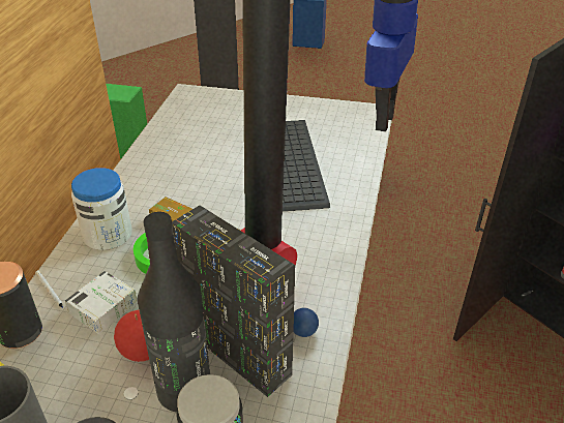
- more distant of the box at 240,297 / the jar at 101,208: jar
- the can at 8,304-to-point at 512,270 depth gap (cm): 130.9
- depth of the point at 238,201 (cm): 117.3
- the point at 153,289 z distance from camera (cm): 69.1
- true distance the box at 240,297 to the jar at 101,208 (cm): 36.4
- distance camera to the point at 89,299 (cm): 93.1
